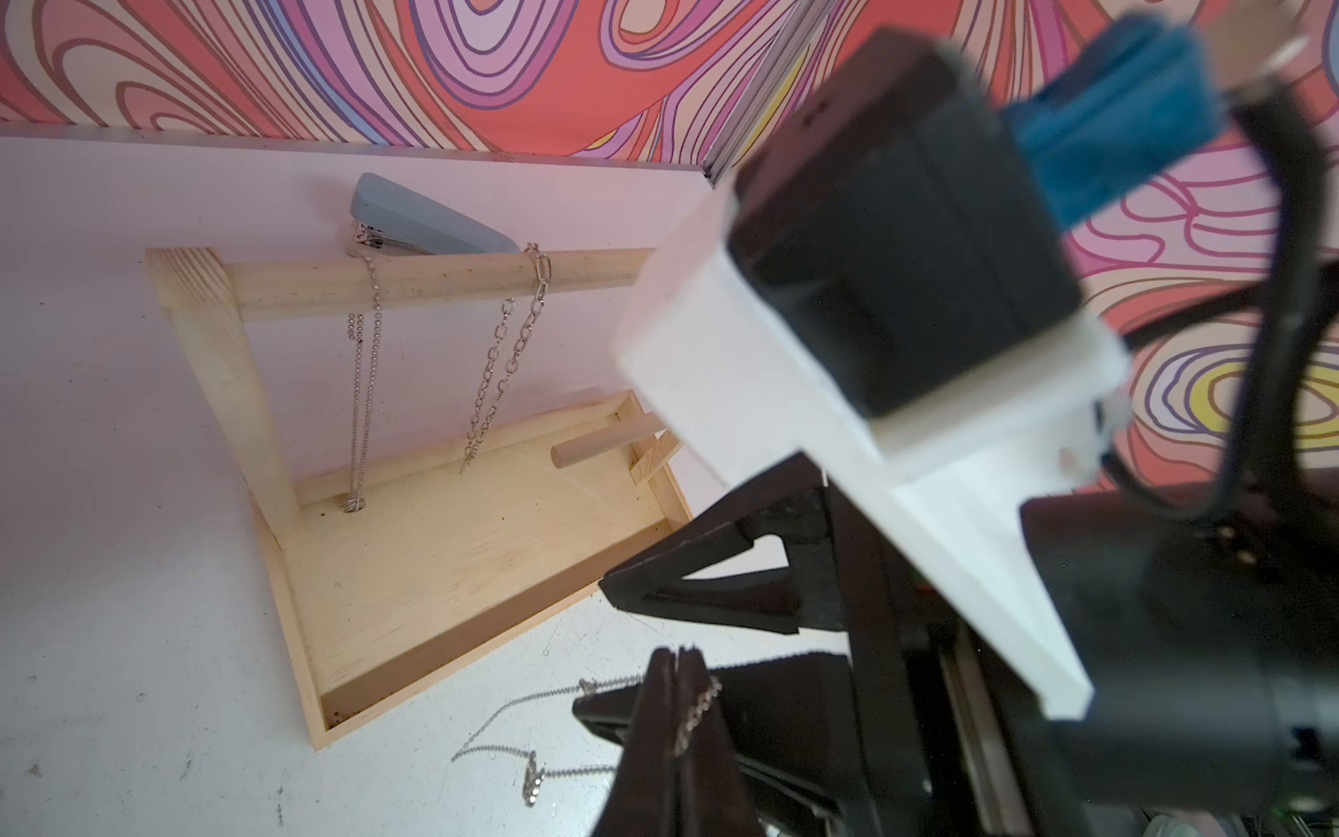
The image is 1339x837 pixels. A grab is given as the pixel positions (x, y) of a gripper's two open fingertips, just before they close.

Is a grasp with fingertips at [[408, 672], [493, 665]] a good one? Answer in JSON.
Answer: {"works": false, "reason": "finger_hits_object"}

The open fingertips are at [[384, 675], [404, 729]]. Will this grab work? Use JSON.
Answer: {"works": true}

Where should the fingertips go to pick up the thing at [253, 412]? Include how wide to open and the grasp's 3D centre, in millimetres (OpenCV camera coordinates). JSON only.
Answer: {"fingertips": [[434, 642], [463, 697]], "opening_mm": 40, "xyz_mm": [-154, 167, 323]}

